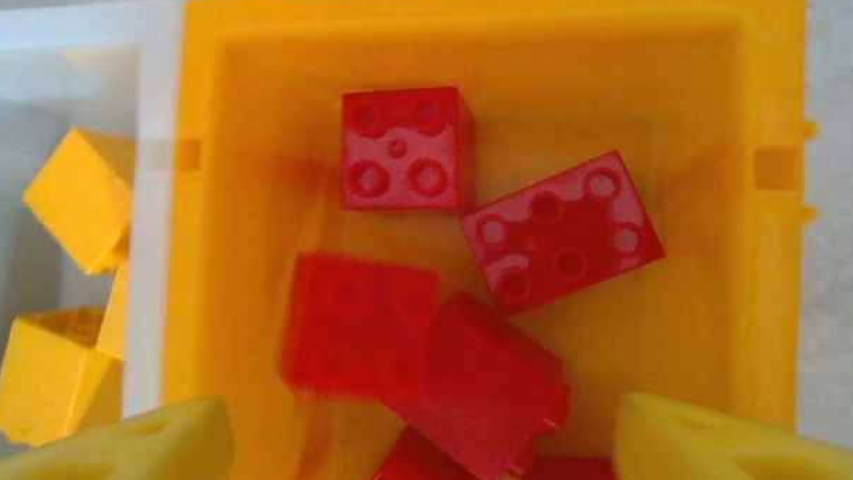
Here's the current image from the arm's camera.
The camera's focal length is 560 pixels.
Query: Out of the yellow legos at x=78, y=192 and the red legos at x=561, y=227, which is closer to where the gripper's fingertips are?
Result: red legos
Query: So, the white container at x=50, y=36 or the orange-yellow container at x=476, y=29, which would you say is closer to the gripper's fingertips?
Result: orange-yellow container
